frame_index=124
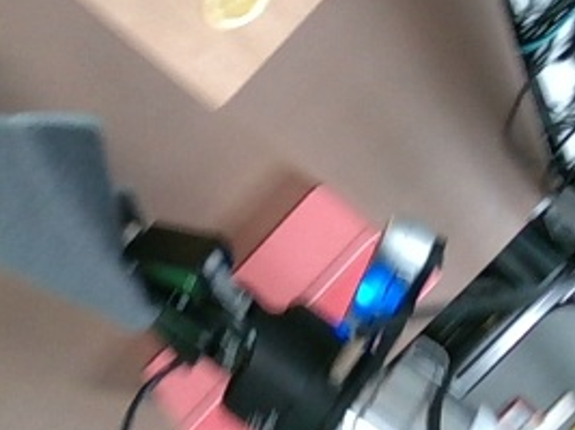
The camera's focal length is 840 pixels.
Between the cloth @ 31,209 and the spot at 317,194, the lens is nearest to the cloth @ 31,209.
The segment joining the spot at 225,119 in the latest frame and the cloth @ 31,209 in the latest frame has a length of 33.1cm.
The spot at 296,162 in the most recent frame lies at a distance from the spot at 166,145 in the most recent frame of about 19.0cm.
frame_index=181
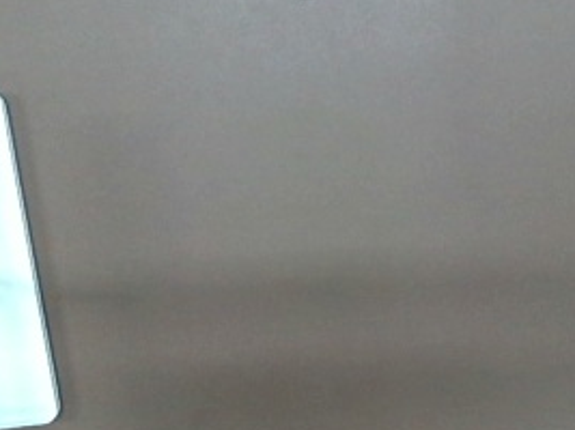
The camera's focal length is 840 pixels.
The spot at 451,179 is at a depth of 57.5cm.
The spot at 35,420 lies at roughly 60.9cm from the camera.
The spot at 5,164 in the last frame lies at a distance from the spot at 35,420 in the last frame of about 18.5cm.
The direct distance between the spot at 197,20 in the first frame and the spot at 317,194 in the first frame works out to 33.9cm.
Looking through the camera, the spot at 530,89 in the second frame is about 56.3cm away.
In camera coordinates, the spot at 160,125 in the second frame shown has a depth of 57.9cm.
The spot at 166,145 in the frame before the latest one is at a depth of 75.3cm.
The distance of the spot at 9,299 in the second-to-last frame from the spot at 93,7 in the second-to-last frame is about 29.5cm.
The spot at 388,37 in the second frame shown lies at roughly 56.2cm from the camera.
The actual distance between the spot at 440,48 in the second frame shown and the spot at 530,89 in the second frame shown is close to 6.8cm.
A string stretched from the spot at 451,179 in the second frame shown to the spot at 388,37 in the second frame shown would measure 10.7cm.
